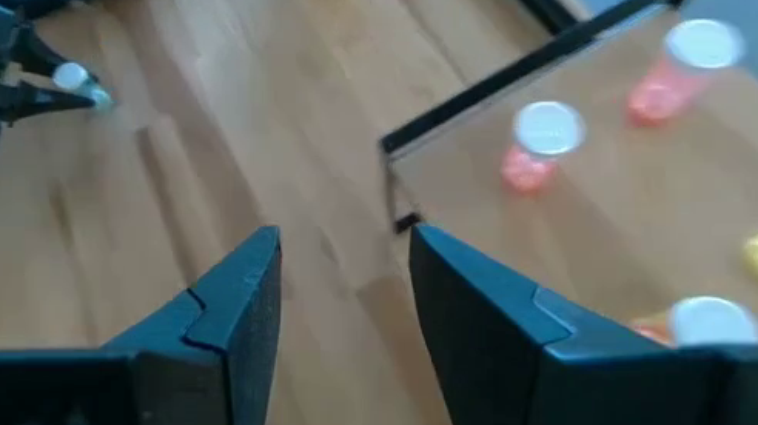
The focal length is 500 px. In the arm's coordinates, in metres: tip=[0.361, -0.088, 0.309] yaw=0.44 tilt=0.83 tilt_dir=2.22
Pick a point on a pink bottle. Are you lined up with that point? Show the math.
Pink bottle: at (704, 43)
Where the gripper would land, going straight down: (408, 356)
Offset right in the image ~ 0.148 m
Offset up in the image ~ 0.113 m
Image right, in the arm's axes = (cos(yaw), sin(yaw)) = (cos(0.44), sin(0.44)) = (0.905, 0.426)
Image up, in the arm's axes = (-sin(yaw), cos(yaw)) = (-0.426, 0.905)
Move = offset right * image right + offset up * image up = 0.148 * (0.905, 0.426) + 0.113 * (-0.426, 0.905) = (0.086, 0.165) m
New position = tip + move = (0.361, -0.088) + (0.086, 0.165) = (0.447, 0.077) m
Distance to move = sqrt(0.086**2 + 0.165**2) = 0.186 m
Lined up (within 0.02 m)? 0.186 >= 0.02, so no
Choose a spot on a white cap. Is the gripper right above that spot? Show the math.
White cap: at (712, 321)
Where the gripper would land, going straight down: (408, 356)
Offset right in the image ~ 0.117 m
Offset up in the image ~ -0.005 m, after correcting for the viewing angle (in raw pixels, the point is above the landing spot)
Image right, in the arm's axes = (cos(yaw), sin(yaw)) = (cos(0.44), sin(0.44)) = (0.905, 0.426)
Image up, in the arm's axes = (-sin(yaw), cos(yaw)) = (-0.426, 0.905)
Move = offset right * image right + offset up * image up = 0.117 * (0.905, 0.426) + (-0.005) * (-0.426, 0.905) = (0.108, 0.045) m
New position = tip + move = (0.361, -0.088) + (0.108, 0.045) = (0.469, -0.043) m
Distance to move = sqrt(0.108**2 + 0.045**2) = 0.117 m
Lined up (within 0.02 m)? 0.117 >= 0.02, so no
